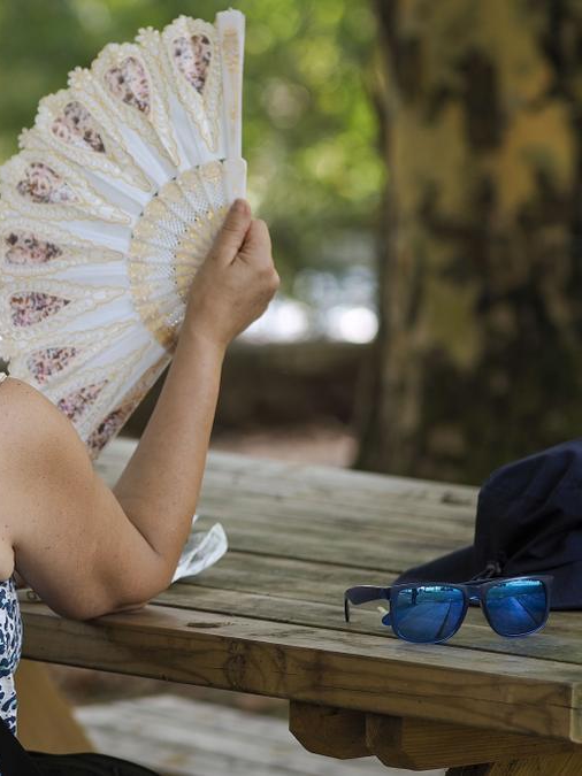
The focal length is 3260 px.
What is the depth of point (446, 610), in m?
3.22
